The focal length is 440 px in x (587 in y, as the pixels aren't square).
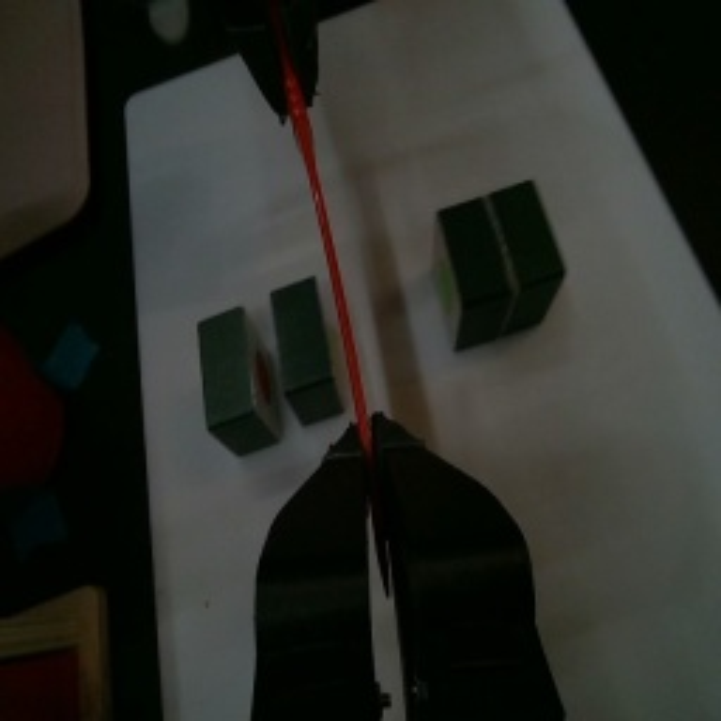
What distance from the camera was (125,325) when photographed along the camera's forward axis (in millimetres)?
232

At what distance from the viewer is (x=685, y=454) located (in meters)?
0.177

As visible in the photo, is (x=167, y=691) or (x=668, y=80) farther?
(x=668, y=80)

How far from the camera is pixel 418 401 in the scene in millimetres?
198

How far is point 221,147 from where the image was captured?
258 millimetres

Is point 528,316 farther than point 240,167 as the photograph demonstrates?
No

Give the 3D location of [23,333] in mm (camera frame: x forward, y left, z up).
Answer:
(239, 189, 12)

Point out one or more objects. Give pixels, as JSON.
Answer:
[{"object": "knife", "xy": [328, 240]}]

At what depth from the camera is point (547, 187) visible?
8.77 inches

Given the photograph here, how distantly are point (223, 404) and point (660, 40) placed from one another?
10.95 inches

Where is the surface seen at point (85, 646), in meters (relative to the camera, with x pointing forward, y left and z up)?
(0.180, 0.116, -0.090)

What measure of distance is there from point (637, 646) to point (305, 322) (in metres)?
0.156

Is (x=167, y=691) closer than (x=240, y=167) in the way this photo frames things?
Yes

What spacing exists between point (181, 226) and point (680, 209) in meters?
0.260

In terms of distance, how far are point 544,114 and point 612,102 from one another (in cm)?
3.6

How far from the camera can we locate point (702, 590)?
0.162m

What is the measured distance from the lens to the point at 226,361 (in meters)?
0.175

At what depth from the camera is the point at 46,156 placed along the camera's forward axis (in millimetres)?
273
